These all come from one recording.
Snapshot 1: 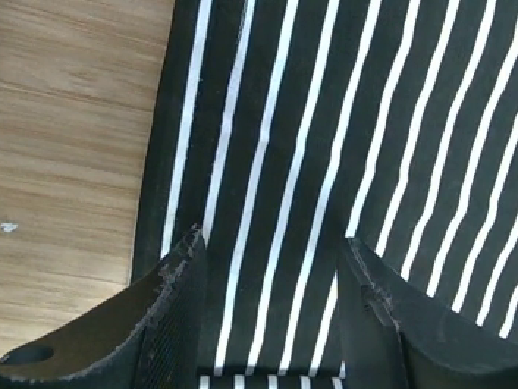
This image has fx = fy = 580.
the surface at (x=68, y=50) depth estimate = 13 cm
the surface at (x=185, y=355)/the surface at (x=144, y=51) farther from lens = the surface at (x=144, y=51)
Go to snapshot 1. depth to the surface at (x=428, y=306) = 10 cm
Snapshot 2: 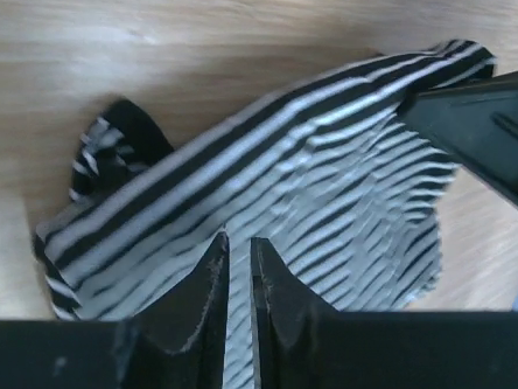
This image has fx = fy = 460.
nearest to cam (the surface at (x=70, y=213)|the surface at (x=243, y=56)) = the surface at (x=70, y=213)
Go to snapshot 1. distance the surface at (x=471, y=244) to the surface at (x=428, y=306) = 8 cm
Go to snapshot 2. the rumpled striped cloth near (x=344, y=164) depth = 20 cm
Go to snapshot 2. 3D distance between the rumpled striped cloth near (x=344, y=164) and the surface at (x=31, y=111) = 12 cm
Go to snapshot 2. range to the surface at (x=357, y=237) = 23 cm
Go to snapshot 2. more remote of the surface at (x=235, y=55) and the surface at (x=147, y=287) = the surface at (x=235, y=55)
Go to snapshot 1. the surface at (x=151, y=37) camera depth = 13 cm
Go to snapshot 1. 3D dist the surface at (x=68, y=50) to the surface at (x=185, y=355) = 7 cm
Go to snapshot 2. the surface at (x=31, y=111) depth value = 14 cm
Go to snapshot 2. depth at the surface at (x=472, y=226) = 44 cm
